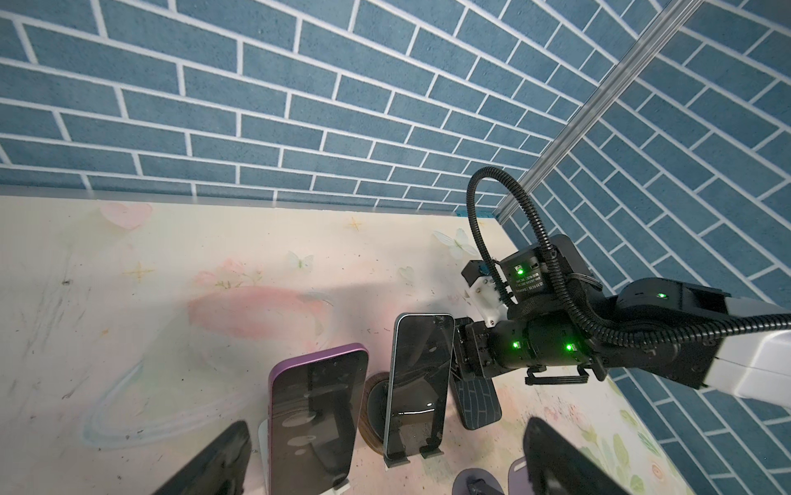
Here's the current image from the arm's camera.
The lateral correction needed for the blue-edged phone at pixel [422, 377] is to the right.
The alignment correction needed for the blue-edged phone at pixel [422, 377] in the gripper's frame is 4 centimeters to the right and 14 centimeters down.
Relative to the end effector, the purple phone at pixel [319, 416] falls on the left.
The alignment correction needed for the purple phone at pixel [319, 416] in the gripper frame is 5 centimeters to the left and 10 centimeters down.
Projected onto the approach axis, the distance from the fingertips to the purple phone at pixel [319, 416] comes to 7 centimeters.
